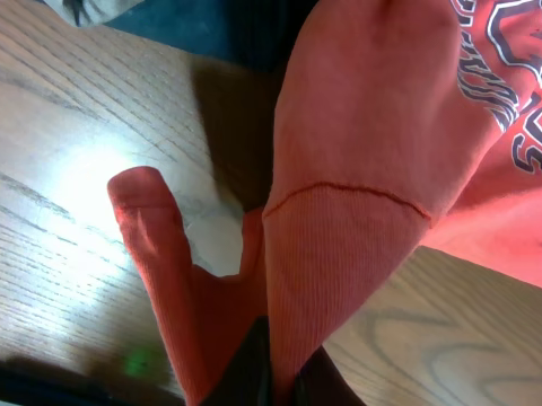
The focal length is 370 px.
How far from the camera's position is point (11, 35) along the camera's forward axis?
20.3 cm

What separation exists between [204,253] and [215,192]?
0.161 ft

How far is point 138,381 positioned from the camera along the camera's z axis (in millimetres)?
309

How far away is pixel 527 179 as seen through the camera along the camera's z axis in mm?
298

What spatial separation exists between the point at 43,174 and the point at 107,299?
10.2 cm

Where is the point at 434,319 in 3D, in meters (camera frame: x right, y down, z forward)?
(0.160, 0.114, 0.353)

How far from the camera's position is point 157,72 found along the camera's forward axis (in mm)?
225

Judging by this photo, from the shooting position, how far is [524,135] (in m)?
0.287

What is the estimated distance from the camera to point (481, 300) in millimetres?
356

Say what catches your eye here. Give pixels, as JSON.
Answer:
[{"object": "shirt", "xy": [368, 169]}]

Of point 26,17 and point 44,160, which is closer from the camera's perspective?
point 26,17

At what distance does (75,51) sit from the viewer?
0.212 m

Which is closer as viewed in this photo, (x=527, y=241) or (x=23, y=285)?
(x=23, y=285)

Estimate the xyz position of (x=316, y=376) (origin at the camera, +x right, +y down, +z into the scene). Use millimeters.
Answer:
(8, 30, 62)

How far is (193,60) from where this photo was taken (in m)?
0.226

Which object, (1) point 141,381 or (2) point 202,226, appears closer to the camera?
(2) point 202,226

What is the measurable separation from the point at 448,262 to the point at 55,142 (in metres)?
0.325

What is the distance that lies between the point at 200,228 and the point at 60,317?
0.407ft
